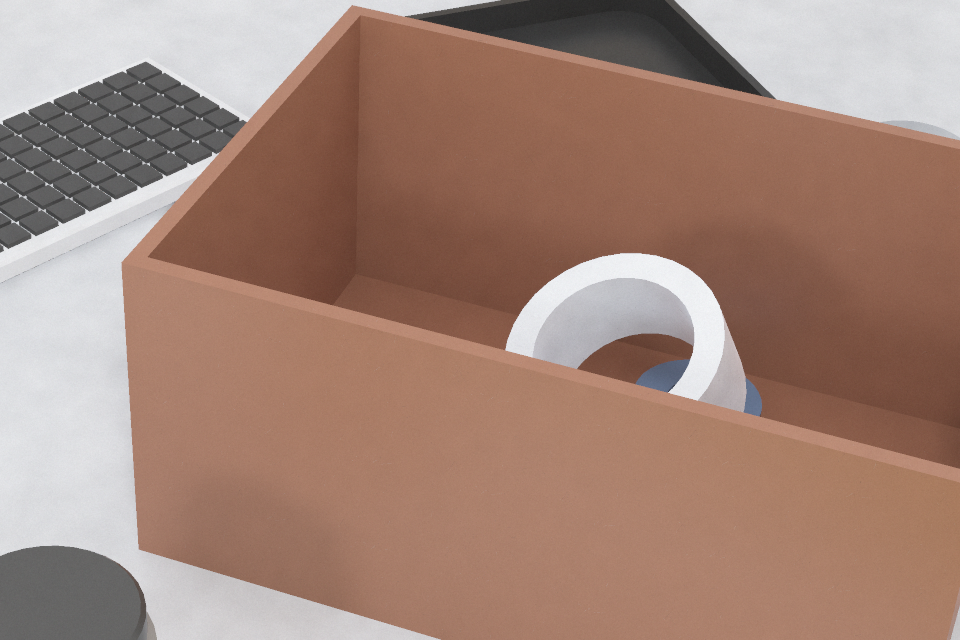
Find the real distance, not the image one, between the spot at (369, 85) and the spot at (268, 559). Answer in inches. 11.0
What's the spatial distance between the spot at (25, 173) and the spot at (693, 137), in inches? 16.3
How far does the spot at (25, 173) lie from the point of view of this shot, in inches? 50.6
Which lies at a shorter distance from the camera: the spot at (268, 559) or the spot at (400, 9)? spot at (268, 559)
What distance separates the spot at (369, 85) from the camera, in inches? 45.9
What depth would a depth sensor at the camera report for the spot at (693, 137), in inches? 43.9
depth of the spot at (460, 585)
Answer in inches. 39.0
Please compute the straight-line distance between the spot at (691, 456) and the spot at (460, 585). Answer in inches. 5.8
